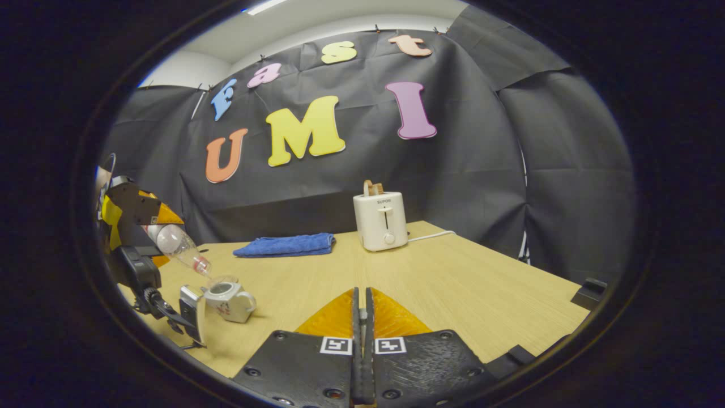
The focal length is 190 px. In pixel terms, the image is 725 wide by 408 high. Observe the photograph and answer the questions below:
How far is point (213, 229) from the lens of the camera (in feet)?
2.453

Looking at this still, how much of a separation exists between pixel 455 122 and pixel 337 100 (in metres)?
0.531

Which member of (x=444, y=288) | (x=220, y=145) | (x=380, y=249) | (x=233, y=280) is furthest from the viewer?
(x=220, y=145)

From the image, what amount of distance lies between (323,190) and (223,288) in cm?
58.1

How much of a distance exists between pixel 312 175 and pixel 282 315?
2.032 feet

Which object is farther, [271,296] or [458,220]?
[458,220]

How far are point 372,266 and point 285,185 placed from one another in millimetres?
558

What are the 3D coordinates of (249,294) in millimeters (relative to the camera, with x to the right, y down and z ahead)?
(-159, 134, 187)

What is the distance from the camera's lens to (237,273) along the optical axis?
0.376m

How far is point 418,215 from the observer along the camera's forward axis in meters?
0.742

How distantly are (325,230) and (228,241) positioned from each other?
56.8 centimetres

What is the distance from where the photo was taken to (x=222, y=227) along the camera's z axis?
29.28 inches

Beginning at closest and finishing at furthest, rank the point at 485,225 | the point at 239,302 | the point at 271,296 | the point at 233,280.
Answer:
the point at 239,302
the point at 271,296
the point at 233,280
the point at 485,225

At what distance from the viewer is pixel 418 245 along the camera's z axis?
1.594 feet

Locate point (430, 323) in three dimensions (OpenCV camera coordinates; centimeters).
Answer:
(8.1, 16.1, 17.1)

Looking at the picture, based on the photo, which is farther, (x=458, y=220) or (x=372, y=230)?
(x=458, y=220)

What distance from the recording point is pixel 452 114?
61.2 centimetres

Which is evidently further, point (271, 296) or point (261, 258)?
point (261, 258)

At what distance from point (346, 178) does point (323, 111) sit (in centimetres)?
37.3

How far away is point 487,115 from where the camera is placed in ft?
1.868

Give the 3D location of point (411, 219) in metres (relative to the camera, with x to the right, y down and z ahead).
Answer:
(0.199, 0.052, 0.748)

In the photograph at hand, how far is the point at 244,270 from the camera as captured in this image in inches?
16.01

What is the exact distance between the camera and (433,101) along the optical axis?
0.613m
